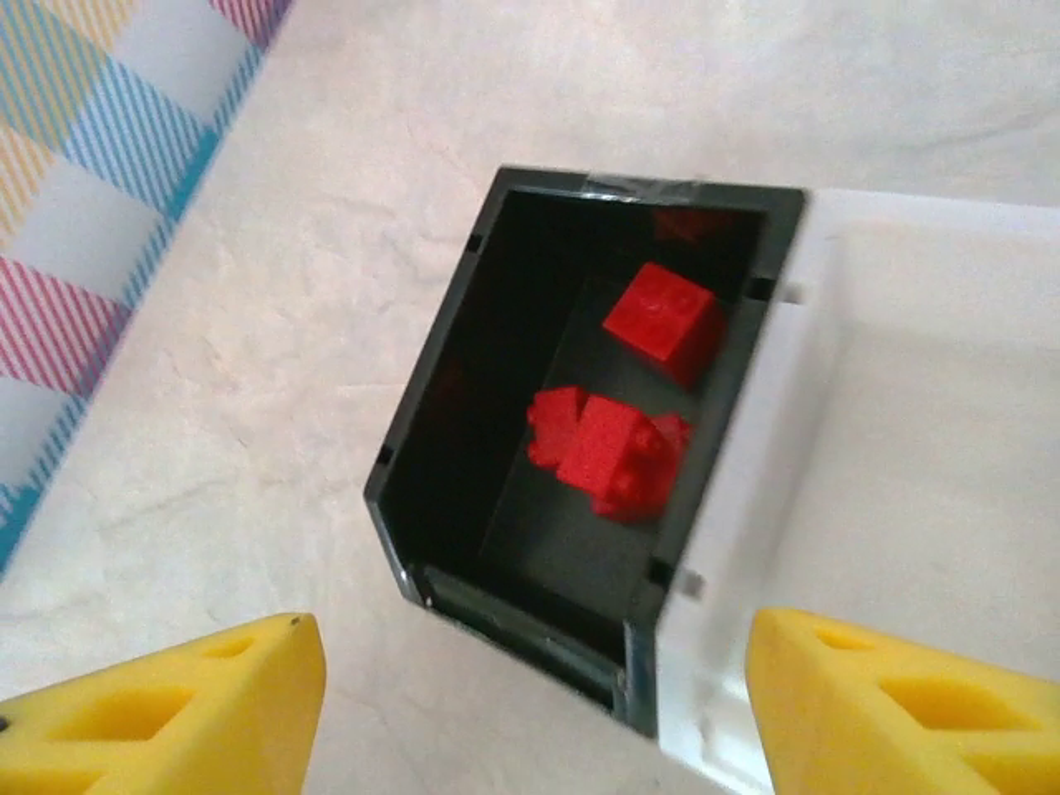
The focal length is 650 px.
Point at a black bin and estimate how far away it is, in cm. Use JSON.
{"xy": [499, 547], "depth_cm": 29.7}
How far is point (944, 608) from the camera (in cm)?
21.3
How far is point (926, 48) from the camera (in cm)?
27.1
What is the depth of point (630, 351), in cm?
29.3
